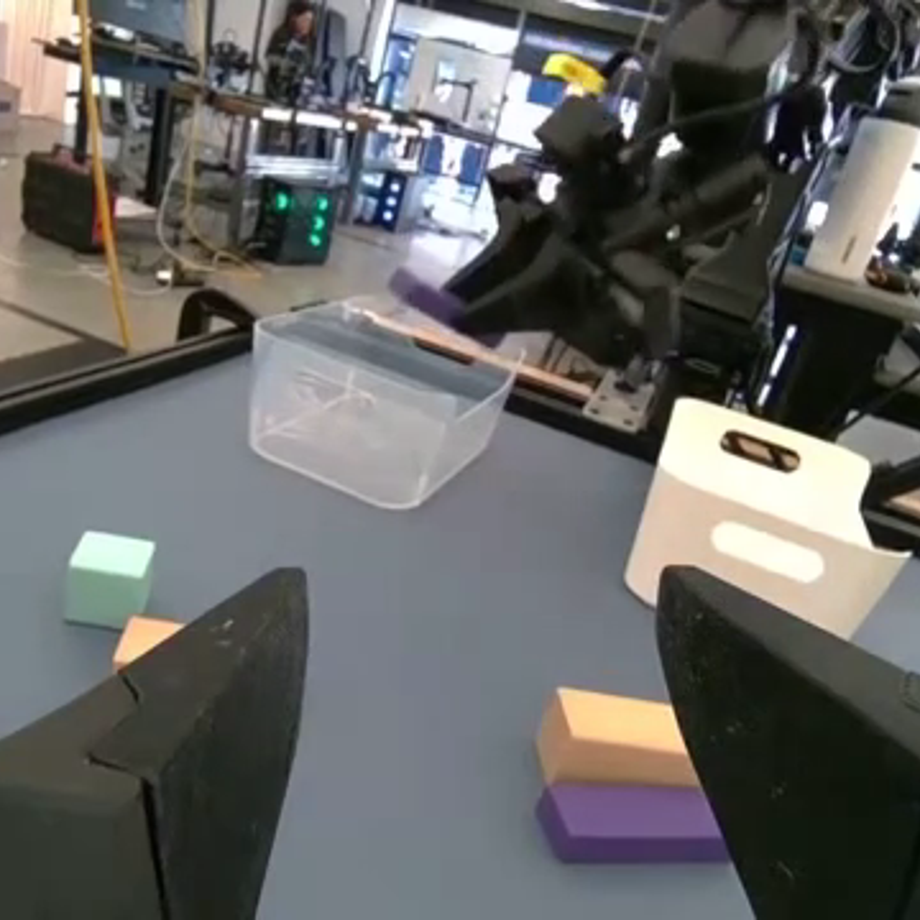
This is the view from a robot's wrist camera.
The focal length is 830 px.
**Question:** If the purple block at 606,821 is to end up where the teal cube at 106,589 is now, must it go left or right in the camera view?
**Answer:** Left

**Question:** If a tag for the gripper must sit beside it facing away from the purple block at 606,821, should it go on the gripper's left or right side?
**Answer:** Left

